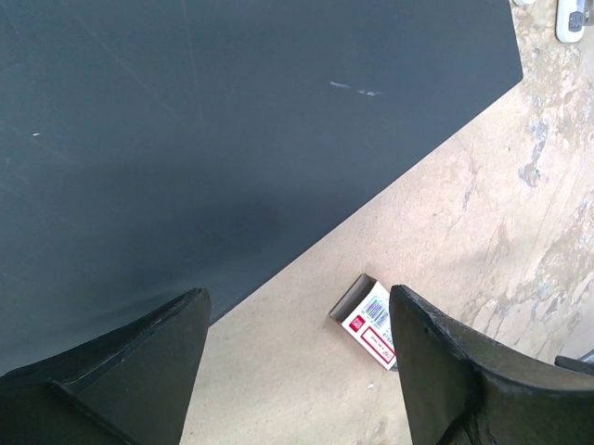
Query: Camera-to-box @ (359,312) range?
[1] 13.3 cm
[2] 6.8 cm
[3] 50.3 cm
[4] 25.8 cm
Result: 4
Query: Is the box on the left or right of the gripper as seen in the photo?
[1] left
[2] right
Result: 2
